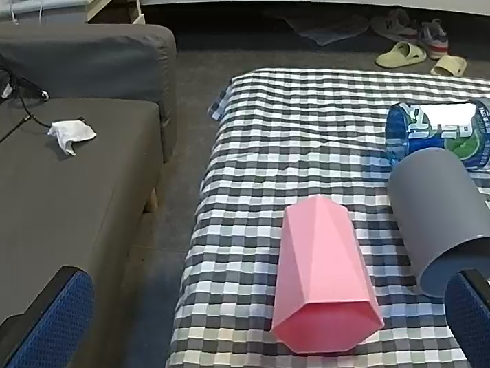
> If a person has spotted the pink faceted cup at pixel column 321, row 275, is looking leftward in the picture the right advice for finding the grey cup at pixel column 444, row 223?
no
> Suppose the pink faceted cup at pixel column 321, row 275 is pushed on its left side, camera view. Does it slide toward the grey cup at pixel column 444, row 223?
yes
